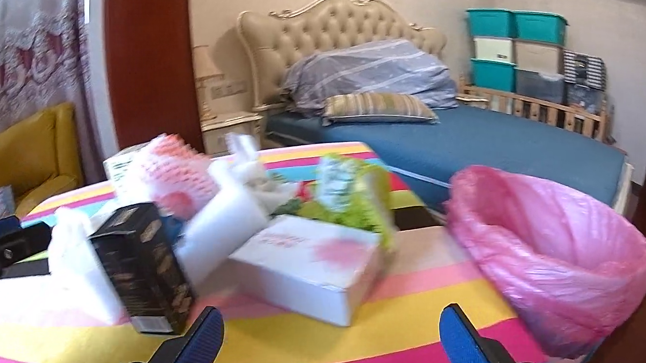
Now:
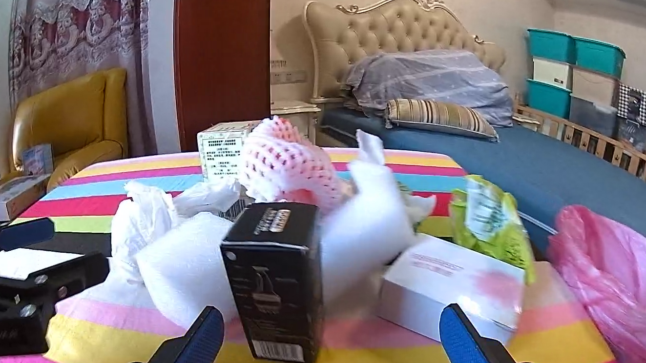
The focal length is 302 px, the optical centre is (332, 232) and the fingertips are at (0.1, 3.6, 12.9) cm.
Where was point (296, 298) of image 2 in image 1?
[139, 273]
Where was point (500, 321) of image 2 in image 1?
[332, 283]
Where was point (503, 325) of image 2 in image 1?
[334, 286]
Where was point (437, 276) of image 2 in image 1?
[278, 249]
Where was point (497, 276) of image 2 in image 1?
[345, 243]
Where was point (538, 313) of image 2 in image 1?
[410, 277]
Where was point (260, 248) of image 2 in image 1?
[106, 236]
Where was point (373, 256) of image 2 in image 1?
[228, 239]
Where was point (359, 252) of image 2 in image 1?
[216, 237]
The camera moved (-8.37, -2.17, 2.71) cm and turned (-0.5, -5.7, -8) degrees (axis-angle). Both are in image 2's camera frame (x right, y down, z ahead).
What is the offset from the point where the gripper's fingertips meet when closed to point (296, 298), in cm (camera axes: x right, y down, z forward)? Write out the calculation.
Same point in image 1: (139, 273)
Lens distortion: too large to triangulate
Depth ≈ 13.5 cm
Right of the camera = (x − centre x) × depth ÷ focal length = (296 − 332) × 13.5 ÷ 302 = -1.6 cm
Down from the camera = (y − centre y) × depth ÷ focal length = (298 − 232) × 13.5 ÷ 302 = 3.0 cm
Offset = (right, down, depth) − fingertips = (-1.6, 3.0, 13.5) − (0.1, 3.6, 12.9) = (-1.7, -0.6, 0.6) cm
If I closed now, would that point be between the fingertips? maybe
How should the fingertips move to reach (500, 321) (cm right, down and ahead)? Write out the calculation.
Same point in image 1: (332, 283)
Lens distortion: too large to triangulate
Depth ≈ 14.8 cm
Right of the camera ≈ 9.6 cm
Down from the camera ≈ 5.1 cm
Offset = (right, down, depth) − fingertips = (9.6, 5.1, 14.8) − (0.1, 3.6, 12.9) = (9.5, 1.5, 1.9) cm
If I closed now, would that point be between the fingertips? no
